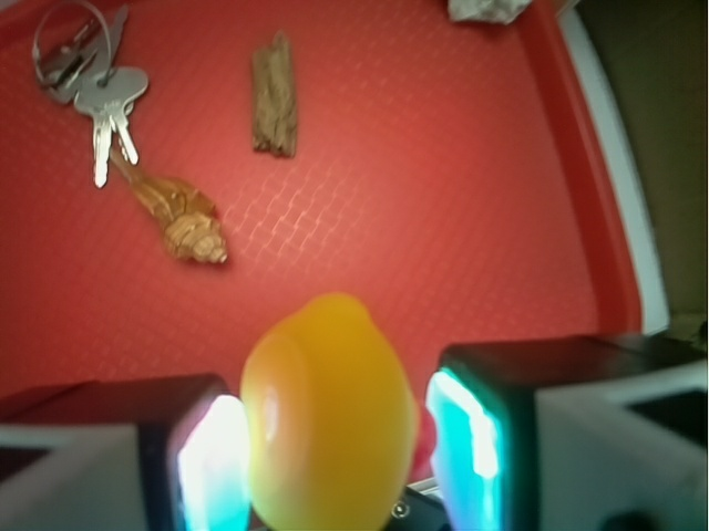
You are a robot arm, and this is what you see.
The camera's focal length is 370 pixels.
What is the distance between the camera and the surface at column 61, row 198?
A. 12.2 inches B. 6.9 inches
B. 6.9 inches
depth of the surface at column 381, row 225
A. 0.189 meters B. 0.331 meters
A. 0.189 meters
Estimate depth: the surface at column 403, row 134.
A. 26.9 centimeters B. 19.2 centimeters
B. 19.2 centimeters
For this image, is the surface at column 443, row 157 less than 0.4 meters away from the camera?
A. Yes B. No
A. Yes
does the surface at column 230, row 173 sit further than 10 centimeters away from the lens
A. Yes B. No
A. Yes
